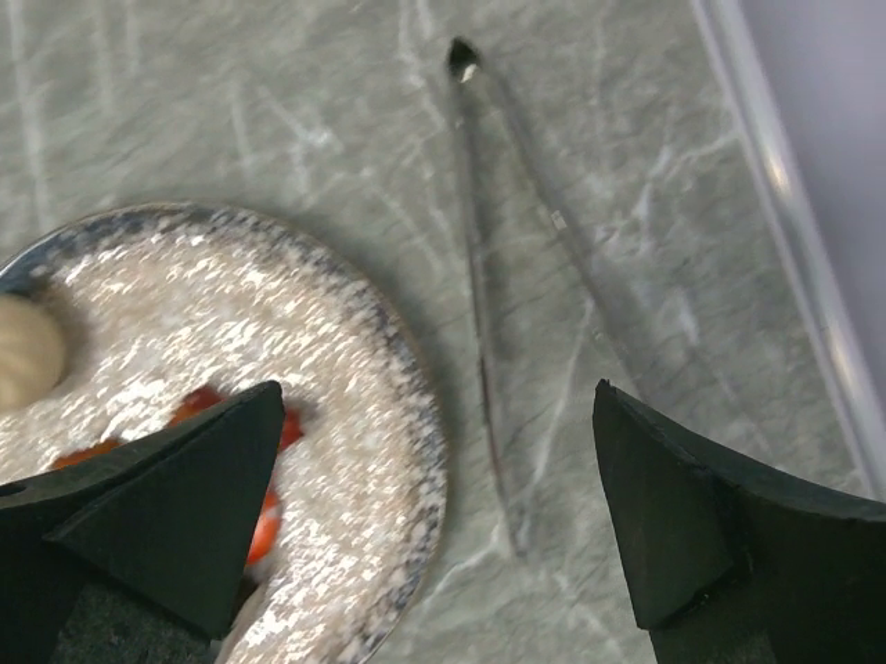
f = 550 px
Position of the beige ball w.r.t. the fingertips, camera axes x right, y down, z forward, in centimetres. (-19.5, -1.2, 10.7)
